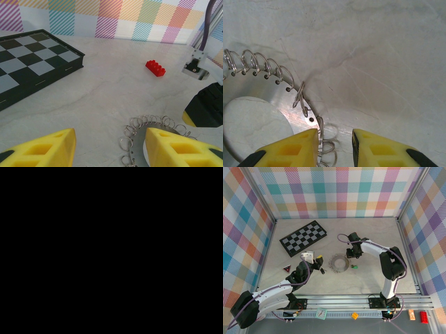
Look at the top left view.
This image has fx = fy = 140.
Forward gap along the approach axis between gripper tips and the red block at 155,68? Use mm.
Approximately 361mm.
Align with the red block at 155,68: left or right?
It's right for the red block at 155,68.
